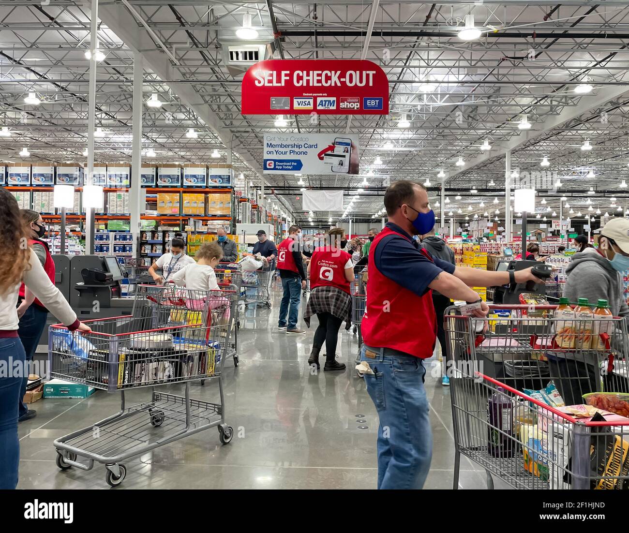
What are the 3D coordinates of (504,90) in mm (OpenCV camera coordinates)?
(6629, -6140, 16766)

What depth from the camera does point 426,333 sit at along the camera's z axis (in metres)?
2.22

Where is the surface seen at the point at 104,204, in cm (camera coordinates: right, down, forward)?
(-558, -165, 1277)

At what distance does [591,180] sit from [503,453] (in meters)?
38.5

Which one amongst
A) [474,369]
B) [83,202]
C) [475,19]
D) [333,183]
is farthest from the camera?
[333,183]

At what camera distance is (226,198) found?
44.3 ft

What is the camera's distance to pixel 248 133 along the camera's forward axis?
884 inches

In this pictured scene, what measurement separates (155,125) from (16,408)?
68.9ft

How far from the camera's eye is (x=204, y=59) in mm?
14438

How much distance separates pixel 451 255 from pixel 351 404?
1936 millimetres

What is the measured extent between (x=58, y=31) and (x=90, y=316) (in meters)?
10.3

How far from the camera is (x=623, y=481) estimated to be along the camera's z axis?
1.79 m

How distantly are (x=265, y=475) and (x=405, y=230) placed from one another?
6.34ft

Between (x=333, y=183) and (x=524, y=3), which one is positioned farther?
(x=333, y=183)

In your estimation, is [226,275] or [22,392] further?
[226,275]

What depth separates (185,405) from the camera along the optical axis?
12.9ft

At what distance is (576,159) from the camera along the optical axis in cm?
2828

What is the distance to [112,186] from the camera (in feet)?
43.1

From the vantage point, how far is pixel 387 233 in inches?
89.1

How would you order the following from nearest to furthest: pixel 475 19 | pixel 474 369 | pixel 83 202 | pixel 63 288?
pixel 474 369 < pixel 63 288 < pixel 83 202 < pixel 475 19

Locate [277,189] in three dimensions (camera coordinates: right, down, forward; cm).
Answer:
(-259, -537, 3372)

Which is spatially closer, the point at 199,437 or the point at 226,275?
the point at 199,437

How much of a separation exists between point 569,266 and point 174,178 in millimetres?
11954
